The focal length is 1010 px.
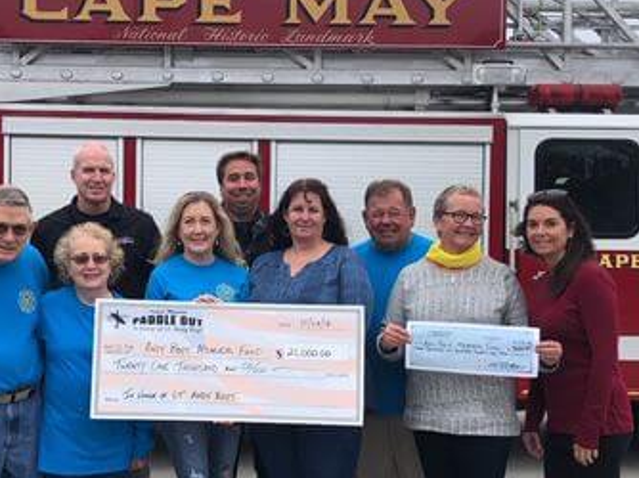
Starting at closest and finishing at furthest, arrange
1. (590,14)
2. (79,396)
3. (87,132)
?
(79,396)
(87,132)
(590,14)

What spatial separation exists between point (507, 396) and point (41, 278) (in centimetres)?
174

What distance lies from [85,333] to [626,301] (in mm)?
3835

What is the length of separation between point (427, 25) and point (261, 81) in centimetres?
118

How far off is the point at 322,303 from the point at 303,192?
1.35ft

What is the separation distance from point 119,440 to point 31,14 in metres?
3.99

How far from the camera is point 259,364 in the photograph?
142 inches

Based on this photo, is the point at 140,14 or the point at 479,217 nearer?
the point at 479,217

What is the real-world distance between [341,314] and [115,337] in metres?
0.81

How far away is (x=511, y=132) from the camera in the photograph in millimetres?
6333

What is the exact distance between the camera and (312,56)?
22.5 ft

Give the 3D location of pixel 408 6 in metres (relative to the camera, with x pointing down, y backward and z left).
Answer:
(-1.56, -6.86, -0.59)

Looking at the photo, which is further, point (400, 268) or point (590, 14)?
point (590, 14)

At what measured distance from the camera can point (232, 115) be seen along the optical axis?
620cm

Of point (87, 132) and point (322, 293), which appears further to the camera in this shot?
point (87, 132)

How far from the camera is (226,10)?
677cm

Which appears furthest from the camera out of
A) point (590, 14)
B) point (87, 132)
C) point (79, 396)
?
point (590, 14)

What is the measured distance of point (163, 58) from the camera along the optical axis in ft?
22.3

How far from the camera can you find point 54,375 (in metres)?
3.58

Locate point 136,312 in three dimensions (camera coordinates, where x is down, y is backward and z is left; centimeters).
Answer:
(26, -356, 65)

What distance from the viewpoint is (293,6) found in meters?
6.81

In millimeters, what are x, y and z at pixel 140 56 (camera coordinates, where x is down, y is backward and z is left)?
(-1238, -6795, 1214)

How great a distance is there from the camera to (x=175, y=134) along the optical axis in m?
6.15
